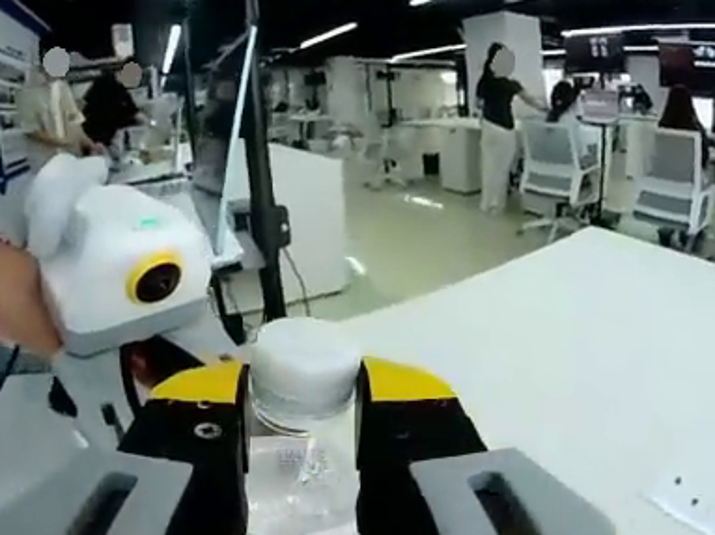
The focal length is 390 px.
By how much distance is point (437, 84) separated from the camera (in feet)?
16.18

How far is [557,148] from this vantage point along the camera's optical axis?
93.69 inches

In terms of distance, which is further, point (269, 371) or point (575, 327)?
point (575, 327)

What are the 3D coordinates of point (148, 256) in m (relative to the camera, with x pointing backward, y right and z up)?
(-0.133, -0.078, 0.002)

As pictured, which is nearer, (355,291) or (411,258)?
(355,291)

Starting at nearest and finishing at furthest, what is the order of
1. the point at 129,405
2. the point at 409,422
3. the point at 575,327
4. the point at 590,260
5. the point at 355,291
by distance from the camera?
the point at 409,422 → the point at 129,405 → the point at 575,327 → the point at 590,260 → the point at 355,291

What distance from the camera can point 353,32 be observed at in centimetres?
477.0

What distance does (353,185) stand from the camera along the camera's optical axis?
4662mm

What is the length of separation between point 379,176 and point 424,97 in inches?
55.19

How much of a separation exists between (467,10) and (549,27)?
51.68 inches

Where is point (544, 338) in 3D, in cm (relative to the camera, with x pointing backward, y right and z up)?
(-48.9, 25.3, -10.6)

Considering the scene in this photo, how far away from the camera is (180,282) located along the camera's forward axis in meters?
0.15

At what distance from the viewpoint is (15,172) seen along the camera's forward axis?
2.42 metres

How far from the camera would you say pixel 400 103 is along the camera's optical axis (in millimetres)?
4999

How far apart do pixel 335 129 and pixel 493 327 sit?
477.3 centimetres

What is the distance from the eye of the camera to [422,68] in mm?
4975

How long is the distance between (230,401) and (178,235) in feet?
0.26

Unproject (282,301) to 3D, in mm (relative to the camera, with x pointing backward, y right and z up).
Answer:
(-642, -121, -57)

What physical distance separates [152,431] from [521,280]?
666mm

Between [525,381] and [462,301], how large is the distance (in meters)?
0.21

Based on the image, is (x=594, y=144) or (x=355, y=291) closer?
(x=355, y=291)

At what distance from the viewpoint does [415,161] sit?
469.7cm

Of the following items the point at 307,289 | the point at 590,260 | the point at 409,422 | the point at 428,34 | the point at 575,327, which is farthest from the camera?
the point at 428,34
